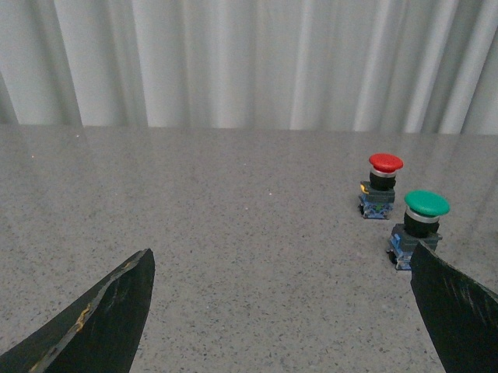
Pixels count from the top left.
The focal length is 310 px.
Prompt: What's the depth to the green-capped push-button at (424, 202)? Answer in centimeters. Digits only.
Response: 28.2

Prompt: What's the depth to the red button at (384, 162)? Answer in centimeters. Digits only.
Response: 35.3

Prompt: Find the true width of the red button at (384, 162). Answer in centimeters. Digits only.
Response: 3.5

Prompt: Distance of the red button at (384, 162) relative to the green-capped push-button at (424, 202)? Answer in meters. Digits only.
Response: 0.083

